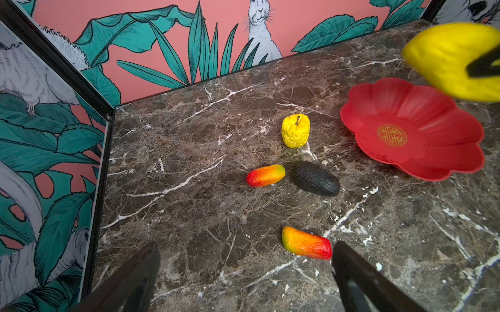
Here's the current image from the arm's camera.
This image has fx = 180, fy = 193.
Q: Is the closest approach of the TCP's axis to the bumpy yellow fruit at (295,126) within 2 inches? Format: JSON
A: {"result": false}
Q: How much more must the gripper move forward for its fingers to be level with the bumpy yellow fruit at (295,126) in inches? Roughly is fine. Format: JSON
A: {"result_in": 11}
